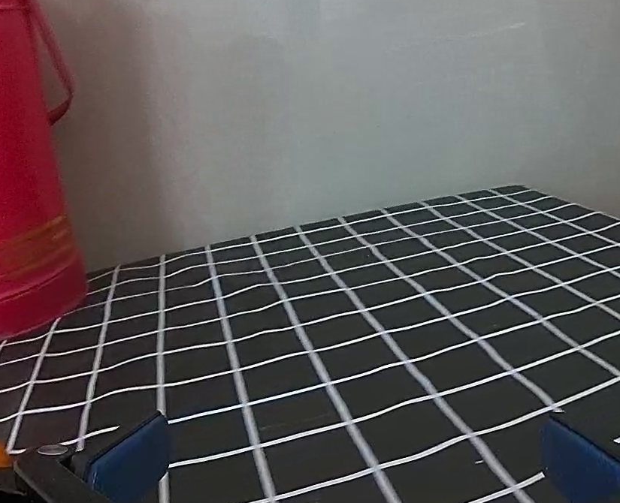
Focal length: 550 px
What's the depth of the point at <436, 39> in this frame? (Unit: inches) Round it. Digits only. 23
how far away is the point at <207, 462> from the point at <351, 121>
(Unit: inches) Round it. Digits only. 17
Which is closer to where the photo was taken from, the point at <351, 121> or the point at <399, 296>? point at <399, 296>
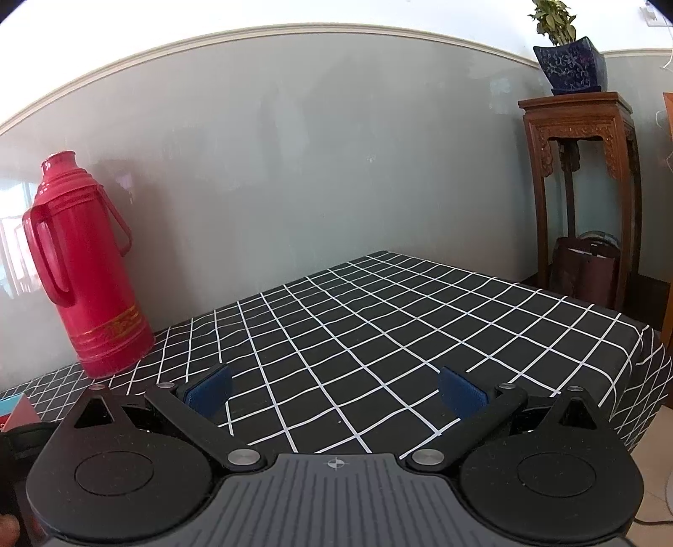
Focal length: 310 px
What's the depth of the point at <425, 203> in this frame? (Unit: inches) Round it. Digits only. 28
how far away is the point at <425, 203> from the point at <570, 270>
(Unit: inches) Round it. Digits only. 18
Which is closer to where the photo was taken from, the point at <234, 343> or the point at <549, 181>? point at <234, 343>
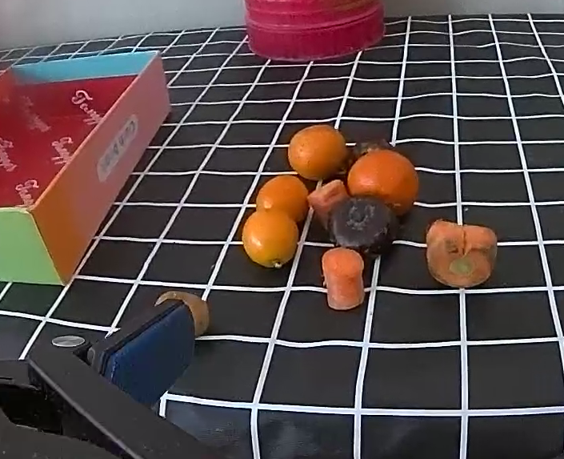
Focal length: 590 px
What's the depth of the point at <510, 168> in this frame? (Unit: inches) Round it. Digits only. 15
how far away is the point at <453, 291> from the point at <267, 396>
(Unit: inches) Round it. Digits only. 4
Which is closer to where the photo was taken from, the point at <214, 376> or the point at <161, 250>? point at <214, 376>
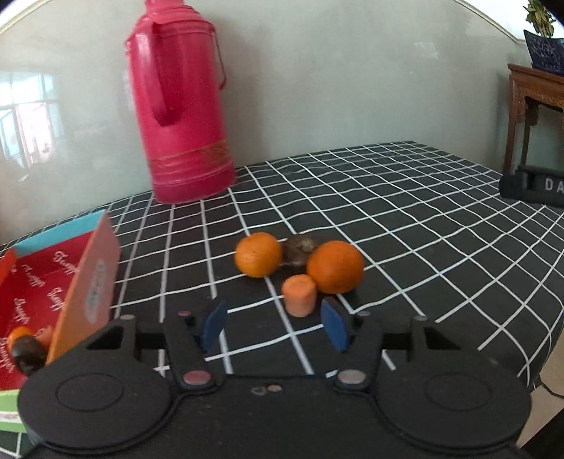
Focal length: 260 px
What's the depth of the point at <433, 131> in this frame? (Unit: inches) Round it. Digits only. 25
how far away is the point at <314, 272> from the point at <101, 141>
(Unit: inches) Round it. Digits only. 19
Which is closer to where the photo was taken from, the point at <457, 367> or the point at <417, 208>? point at <457, 367>
